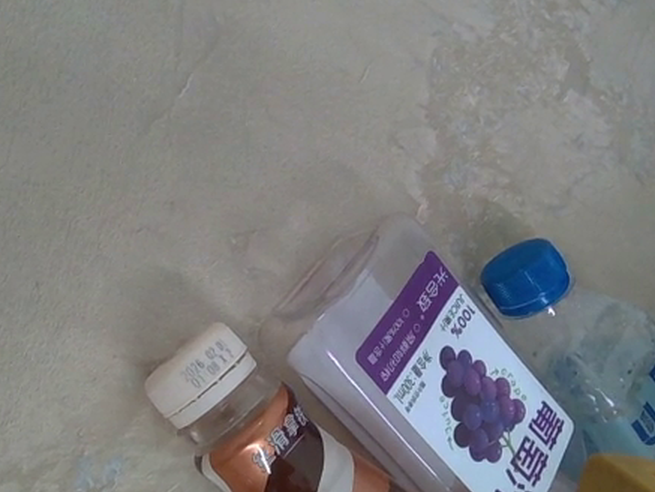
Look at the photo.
**teleop here, will the white cap at [195, 380] fit between the pads at 40 mm open?
A: Yes B: No**
A

**Depth of the white cap at [195, 380] from the viewer?
A: 166 mm B: 85 mm**
A

**Looking at this photo, what's the depth of the blue-capped bottle at [598, 351]?
A: 438 mm B: 228 mm**
B

**Along whichever side is longest, how long is the white cap at [195, 380]?
A: 46 mm B: 14 mm C: 21 mm D: 31 mm**
D

